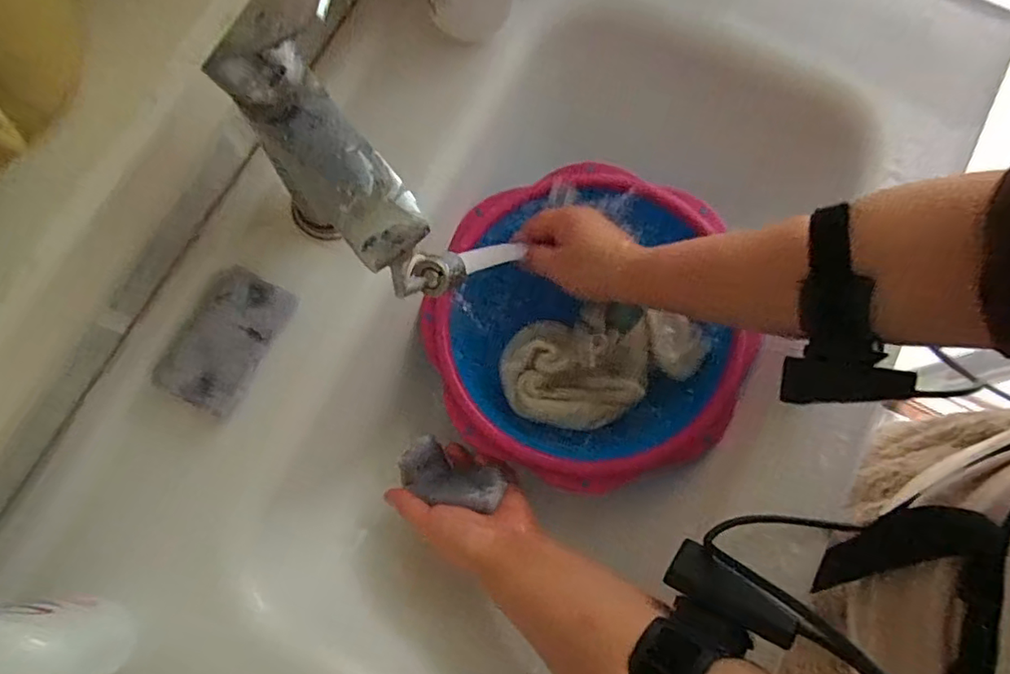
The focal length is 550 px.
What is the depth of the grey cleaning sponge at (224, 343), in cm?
38.2
